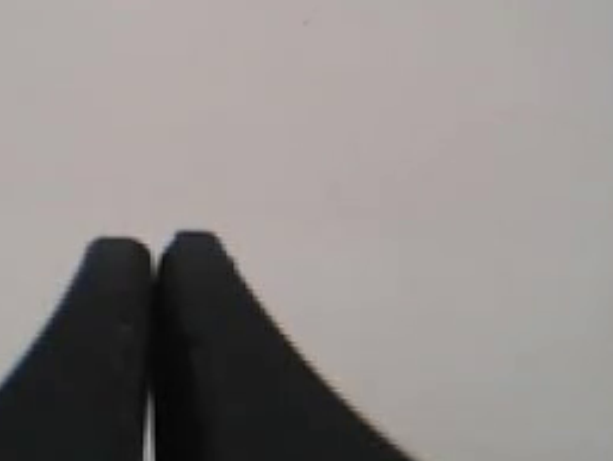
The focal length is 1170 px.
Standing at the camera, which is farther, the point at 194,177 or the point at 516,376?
the point at 194,177

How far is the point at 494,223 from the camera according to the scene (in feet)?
1.54

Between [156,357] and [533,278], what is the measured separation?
1.182 ft

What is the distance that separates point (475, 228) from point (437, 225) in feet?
0.05

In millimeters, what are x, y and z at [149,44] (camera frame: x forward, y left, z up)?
(542, 73, 86)

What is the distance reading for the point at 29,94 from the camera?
0.49 m

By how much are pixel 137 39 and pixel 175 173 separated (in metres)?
0.11

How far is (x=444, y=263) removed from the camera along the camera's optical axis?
1.466 feet

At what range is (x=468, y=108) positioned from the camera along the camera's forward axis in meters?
0.54

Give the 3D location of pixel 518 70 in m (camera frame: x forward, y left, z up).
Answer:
(0.571, -0.100, 0.076)

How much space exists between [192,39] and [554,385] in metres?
0.24

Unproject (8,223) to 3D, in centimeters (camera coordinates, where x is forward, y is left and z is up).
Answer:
(42.5, 10.9, 0.2)

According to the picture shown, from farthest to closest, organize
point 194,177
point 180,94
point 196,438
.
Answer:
point 180,94 → point 194,177 → point 196,438

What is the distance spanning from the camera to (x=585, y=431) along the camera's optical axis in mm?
393

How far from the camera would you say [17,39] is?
0.53 metres

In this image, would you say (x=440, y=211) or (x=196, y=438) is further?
(x=440, y=211)

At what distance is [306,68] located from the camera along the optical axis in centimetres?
54.6

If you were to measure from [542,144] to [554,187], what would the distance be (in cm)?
3.0

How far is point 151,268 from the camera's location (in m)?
0.11

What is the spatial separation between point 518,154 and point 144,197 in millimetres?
164

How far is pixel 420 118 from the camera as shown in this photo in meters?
0.52

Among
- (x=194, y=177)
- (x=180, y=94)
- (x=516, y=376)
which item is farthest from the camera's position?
(x=180, y=94)
